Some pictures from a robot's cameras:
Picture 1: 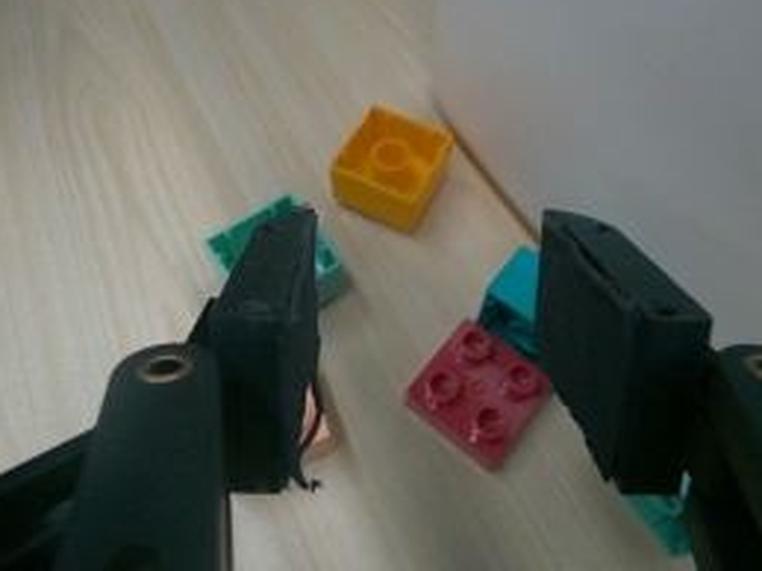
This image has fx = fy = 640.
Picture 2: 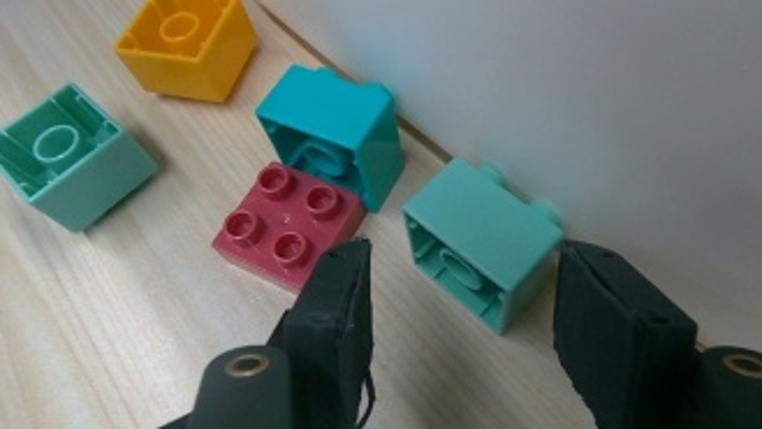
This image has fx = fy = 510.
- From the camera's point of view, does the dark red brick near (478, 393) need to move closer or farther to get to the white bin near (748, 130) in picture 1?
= closer
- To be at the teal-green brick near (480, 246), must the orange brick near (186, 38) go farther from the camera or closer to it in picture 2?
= closer
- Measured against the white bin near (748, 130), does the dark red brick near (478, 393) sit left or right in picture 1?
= left
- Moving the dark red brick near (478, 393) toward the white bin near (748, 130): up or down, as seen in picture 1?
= up
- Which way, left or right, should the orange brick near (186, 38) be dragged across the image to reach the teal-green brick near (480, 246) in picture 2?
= right
